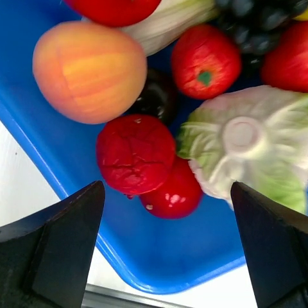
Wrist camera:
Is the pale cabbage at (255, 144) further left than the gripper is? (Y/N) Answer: N
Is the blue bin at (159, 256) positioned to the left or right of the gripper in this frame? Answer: It's left for the blue bin at (159, 256).
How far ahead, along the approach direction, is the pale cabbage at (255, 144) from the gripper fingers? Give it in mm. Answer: I'd say 45 millimeters.
